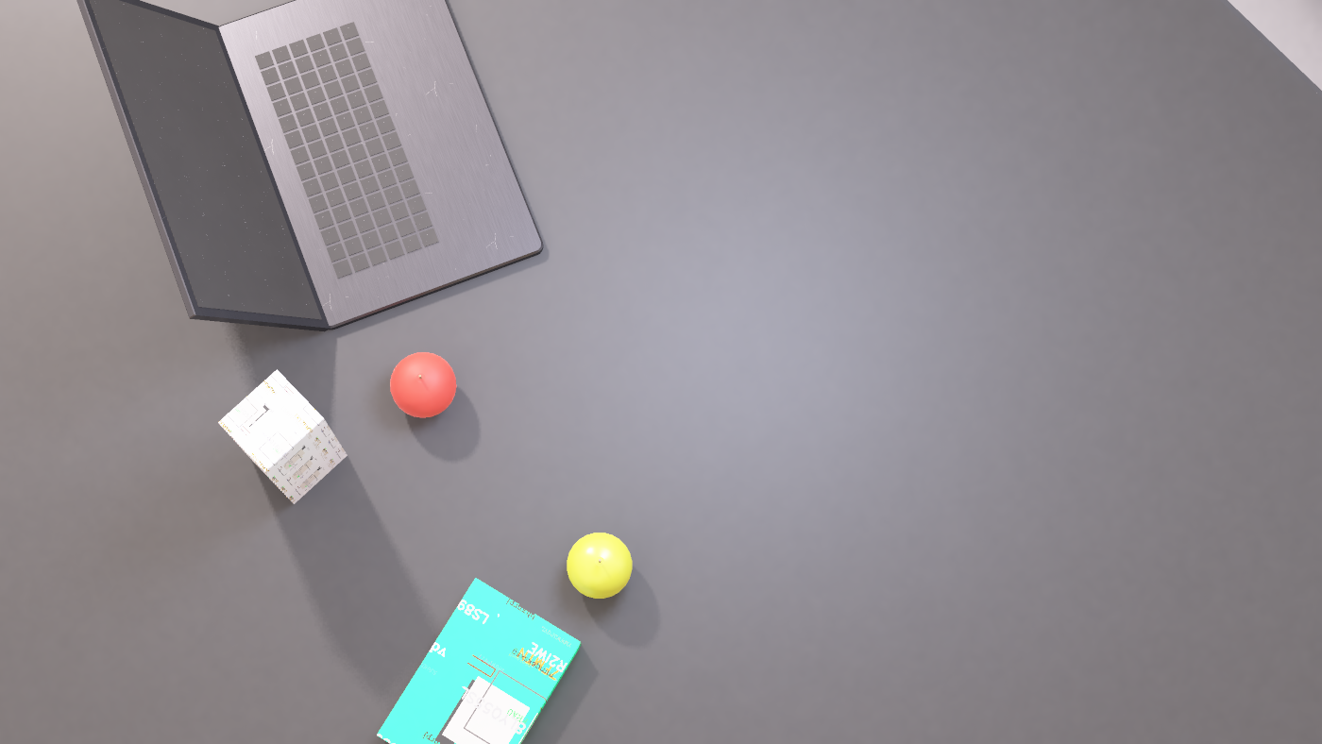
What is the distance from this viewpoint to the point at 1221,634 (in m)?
1.947

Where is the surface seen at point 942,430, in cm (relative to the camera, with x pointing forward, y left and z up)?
(198.5, -29.2, -6.0)

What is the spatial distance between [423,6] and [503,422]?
0.463 meters

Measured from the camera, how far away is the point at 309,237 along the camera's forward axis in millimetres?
1994

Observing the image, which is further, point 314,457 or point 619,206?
point 619,206

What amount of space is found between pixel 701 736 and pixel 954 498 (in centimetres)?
35.6

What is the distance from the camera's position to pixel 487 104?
2037 mm

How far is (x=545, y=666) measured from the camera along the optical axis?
188.6cm

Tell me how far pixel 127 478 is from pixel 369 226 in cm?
35.5

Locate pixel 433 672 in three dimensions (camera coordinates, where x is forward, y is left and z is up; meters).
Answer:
(1.880, 0.223, -0.295)

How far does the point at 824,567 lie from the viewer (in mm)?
1947

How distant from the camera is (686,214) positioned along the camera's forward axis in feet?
6.653

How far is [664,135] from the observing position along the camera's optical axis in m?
2.047

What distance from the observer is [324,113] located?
202.5 centimetres

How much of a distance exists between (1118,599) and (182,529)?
950 mm

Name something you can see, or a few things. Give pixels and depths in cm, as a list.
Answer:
- laptop [312, 156]: 201.3 cm

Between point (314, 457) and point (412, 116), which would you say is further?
point (412, 116)

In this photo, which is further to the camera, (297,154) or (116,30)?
(297,154)
